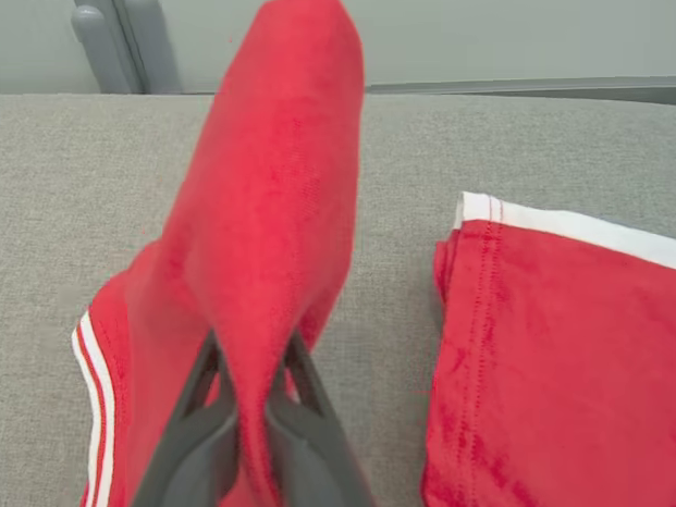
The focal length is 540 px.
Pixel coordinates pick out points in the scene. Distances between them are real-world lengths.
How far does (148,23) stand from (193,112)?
0.333 meters

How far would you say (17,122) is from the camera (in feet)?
1.093

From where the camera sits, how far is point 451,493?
0.204 meters

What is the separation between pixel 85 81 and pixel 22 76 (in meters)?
0.079

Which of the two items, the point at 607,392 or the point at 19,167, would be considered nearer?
the point at 607,392

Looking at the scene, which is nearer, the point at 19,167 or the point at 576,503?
the point at 576,503

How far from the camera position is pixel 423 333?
0.907 ft

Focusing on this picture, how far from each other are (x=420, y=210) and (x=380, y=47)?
1.331 feet

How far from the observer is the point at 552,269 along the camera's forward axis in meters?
0.257

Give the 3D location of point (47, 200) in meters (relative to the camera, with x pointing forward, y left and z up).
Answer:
(0.300, 0.173, 0.033)

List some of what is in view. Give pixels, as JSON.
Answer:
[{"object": "white band", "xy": [653, 247]}, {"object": "garment", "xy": [265, 209]}]

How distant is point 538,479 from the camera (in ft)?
0.683

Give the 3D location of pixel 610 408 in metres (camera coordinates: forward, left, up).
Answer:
(0.223, -0.102, -0.060)

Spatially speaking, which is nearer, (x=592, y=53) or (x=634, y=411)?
(x=634, y=411)

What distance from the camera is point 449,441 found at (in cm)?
21.3

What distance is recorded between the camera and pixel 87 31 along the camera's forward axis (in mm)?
588

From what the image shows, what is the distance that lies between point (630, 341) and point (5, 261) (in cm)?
30.7

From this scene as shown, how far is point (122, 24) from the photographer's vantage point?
60.6 centimetres
